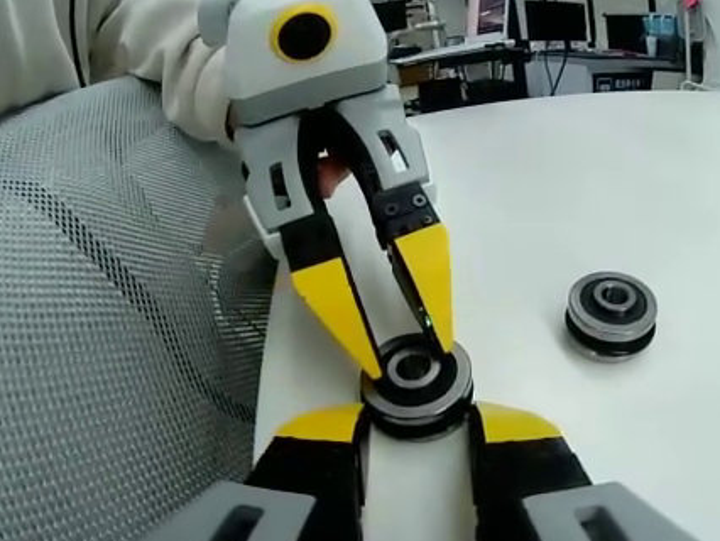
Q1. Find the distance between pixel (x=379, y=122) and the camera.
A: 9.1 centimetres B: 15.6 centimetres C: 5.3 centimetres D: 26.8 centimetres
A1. B

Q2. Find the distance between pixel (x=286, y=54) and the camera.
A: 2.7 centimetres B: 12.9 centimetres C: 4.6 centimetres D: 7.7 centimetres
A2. B

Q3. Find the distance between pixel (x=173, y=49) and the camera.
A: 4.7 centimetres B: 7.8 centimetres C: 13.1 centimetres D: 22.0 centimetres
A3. D

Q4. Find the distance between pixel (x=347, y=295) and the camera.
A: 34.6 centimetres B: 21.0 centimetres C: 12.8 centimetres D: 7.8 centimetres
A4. C

